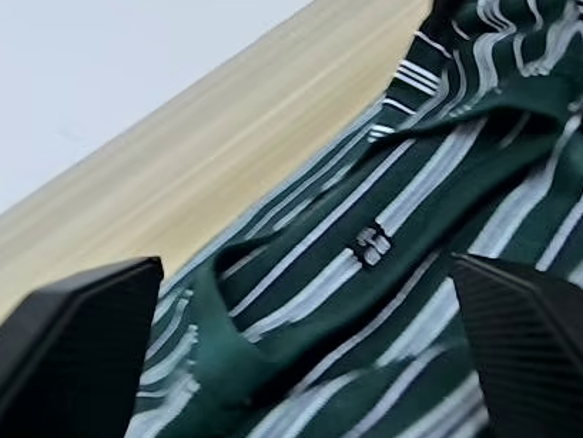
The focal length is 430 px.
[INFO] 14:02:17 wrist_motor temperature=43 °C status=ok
**Question:** What is the depth value of the spot at (502, 410)? Reply in plain English.
**Answer:** 78 millimeters from the camera.

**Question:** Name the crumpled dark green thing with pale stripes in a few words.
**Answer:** a piece of cloth

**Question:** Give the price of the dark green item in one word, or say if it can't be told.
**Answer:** Unknown

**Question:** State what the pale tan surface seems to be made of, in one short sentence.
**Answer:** It seems to be made of wood.

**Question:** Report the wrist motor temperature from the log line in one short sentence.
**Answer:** The wrist motor temperature is 43 °C.

**Question:** Depth of the striped cloth at (375, 353) from the viewer? Reply in plain English.
**Answer:** It's about 153 millimeters away.

